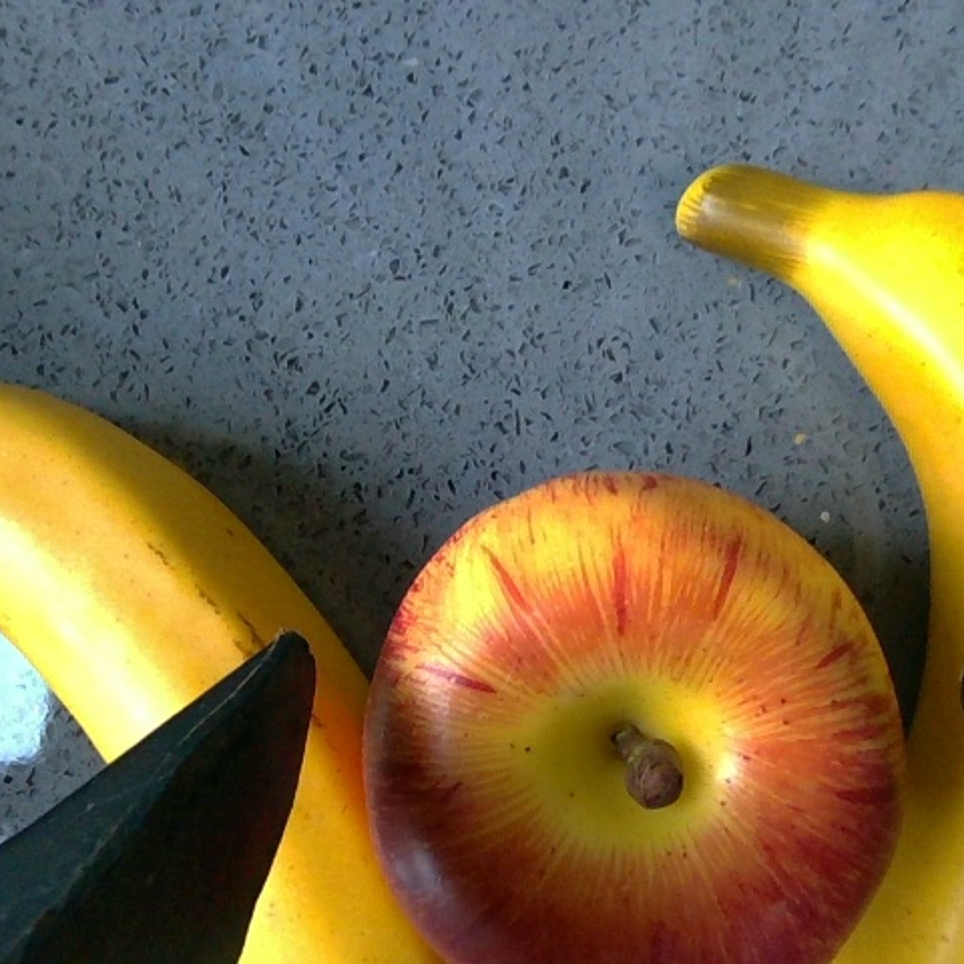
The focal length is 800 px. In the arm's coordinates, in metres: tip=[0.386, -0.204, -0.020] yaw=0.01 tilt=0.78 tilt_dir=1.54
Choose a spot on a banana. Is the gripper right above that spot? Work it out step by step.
Banana: pixel (119, 573)
Spot straight below the gripper: (627, 659)
Error right in the image ≈ -0.075 m
Error up in the image ≈ 0.012 m
Image right, in the arm's axes = (cos(yaw), sin(yaw)) = (cos(0.01), sin(0.01)) = (1.000, 0.010)
Image up, in the arm's axes = (-sin(yaw), cos(yaw)) = (-0.010, 1.000)
Move = error right × image right + error up × image up = -0.075 × (1.000, 0.010) + 0.012 × (-0.010, 1.000) = (-0.075, 0.011) m
Goal = tip + move = (0.386, -0.204) + (-0.075, 0.011) = (0.311, -0.193) m
Length of the move = √((-0.075)² + 0.011²) = 0.076 m
Lined up (within 0.02 m)? 0.076 ≥ 0.02, so no
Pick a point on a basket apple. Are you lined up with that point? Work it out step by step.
Basket apple: pixel (631, 748)
Spot straight below the gripper: (627, 659)
Error right in the image ≈ 0.000 m
Error up in the image ≈ -0.010 m
Image right, in the arm's axes = (cos(yaw), sin(yaw)) = (cos(0.01), sin(0.01)) = (1.000, 0.010)
Image up, in the arm's axes = (-sin(yaw), cos(yaw)) = (-0.010, 1.000)
Move = error right × image right + error up × image up = 0.000 × (1.000, 0.010) + (-0.010) × (-0.010, 1.000) = (0.000, -0.010) m
Goal = tip + move = (0.386, -0.204) + (0.000, -0.010) = (0.386, -0.214) m
Length of the move = √(0.000² + (-0.010)²) = 0.010 m
Lined up (within 0.02 m)? 0.010 < 0.02, so yes
